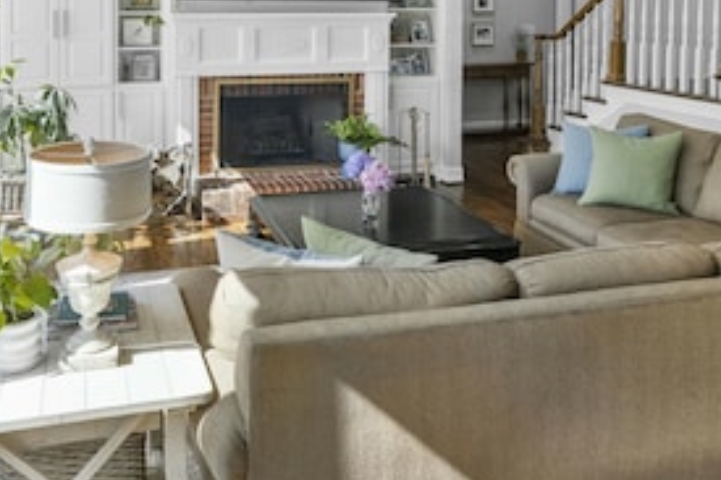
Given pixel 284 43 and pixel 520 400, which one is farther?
pixel 284 43

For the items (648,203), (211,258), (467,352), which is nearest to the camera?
(467,352)

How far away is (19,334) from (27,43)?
5.84 metres

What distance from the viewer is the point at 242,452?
2.30 m

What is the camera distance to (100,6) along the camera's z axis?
780cm

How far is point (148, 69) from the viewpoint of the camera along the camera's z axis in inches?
323

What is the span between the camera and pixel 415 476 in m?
2.39

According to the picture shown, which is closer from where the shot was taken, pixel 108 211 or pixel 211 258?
pixel 108 211

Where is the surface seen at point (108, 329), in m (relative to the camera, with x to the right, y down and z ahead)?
(-0.69, 0.24, 2.74)

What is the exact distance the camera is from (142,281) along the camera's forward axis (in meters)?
3.36

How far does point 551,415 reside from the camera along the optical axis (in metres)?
2.47

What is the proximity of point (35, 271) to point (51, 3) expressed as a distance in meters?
5.78

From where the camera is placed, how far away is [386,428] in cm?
235

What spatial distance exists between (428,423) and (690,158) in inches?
131

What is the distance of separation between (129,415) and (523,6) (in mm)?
9820

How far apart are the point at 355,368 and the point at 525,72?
9.35 meters

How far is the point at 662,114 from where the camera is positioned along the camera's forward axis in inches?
279

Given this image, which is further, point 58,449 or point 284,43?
point 284,43

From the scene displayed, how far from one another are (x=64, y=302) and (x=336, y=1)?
5444mm

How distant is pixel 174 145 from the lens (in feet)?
25.2

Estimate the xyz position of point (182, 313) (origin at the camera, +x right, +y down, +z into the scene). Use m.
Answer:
(-0.52, 0.21, 2.92)

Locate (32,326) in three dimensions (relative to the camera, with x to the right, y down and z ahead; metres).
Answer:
(-0.81, 0.21, 2.46)

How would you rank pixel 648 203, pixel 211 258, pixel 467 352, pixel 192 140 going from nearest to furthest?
pixel 467 352 < pixel 648 203 < pixel 211 258 < pixel 192 140
